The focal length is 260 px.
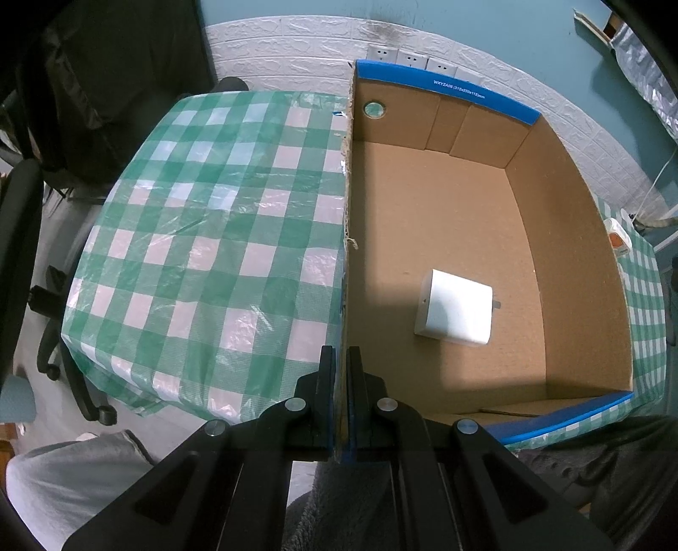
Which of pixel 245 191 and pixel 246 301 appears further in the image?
pixel 245 191

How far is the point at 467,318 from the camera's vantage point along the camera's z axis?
0.182 meters

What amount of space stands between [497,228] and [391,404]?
25.8cm

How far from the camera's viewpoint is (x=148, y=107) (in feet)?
1.353

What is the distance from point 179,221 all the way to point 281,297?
0.493ft

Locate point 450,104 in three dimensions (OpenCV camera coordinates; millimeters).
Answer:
(125, -200, 215)

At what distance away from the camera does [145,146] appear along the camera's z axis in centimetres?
25.9

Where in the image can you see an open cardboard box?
(571, 237)

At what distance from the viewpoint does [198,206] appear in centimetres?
25.2

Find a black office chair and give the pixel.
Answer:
(25, 237)

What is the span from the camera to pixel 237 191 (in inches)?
10.32

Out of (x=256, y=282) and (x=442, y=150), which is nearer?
(x=256, y=282)

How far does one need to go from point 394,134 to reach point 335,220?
5.34 inches

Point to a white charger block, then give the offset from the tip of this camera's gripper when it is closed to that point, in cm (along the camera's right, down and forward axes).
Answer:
(455, 308), offset (9.1, -1.8, 5.5)

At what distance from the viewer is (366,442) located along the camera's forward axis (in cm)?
6.7

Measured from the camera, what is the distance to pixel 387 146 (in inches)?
11.15

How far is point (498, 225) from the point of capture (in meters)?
0.251

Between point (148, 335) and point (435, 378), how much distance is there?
0.859 feet

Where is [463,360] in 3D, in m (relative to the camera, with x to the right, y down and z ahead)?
(0.109, 0.064, 0.200)
